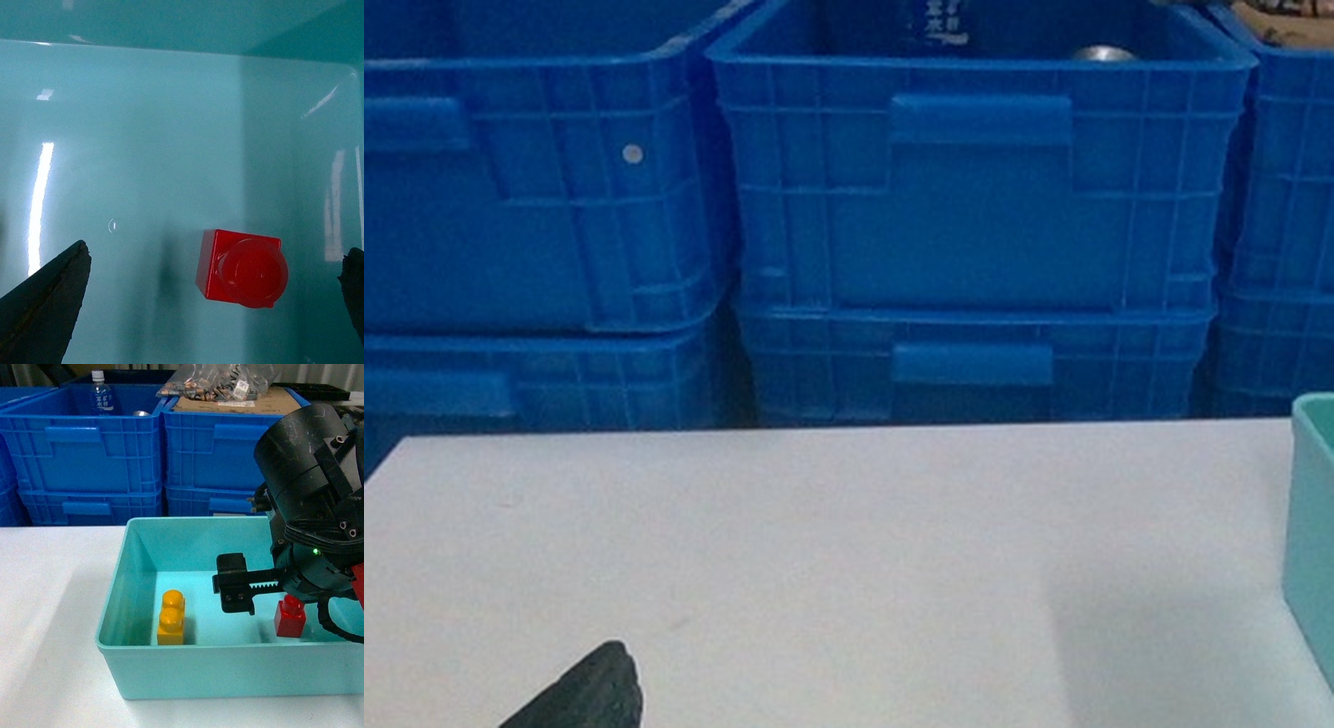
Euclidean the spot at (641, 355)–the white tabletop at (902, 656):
0.268 meters
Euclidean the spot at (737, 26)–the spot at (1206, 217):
0.328 meters
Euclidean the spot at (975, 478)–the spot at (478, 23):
0.643 meters
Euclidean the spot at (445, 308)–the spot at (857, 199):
0.253 meters
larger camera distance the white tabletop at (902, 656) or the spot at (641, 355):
The spot at (641, 355)
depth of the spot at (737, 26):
0.690 meters
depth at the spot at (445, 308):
0.639 meters
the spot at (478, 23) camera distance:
0.940 meters
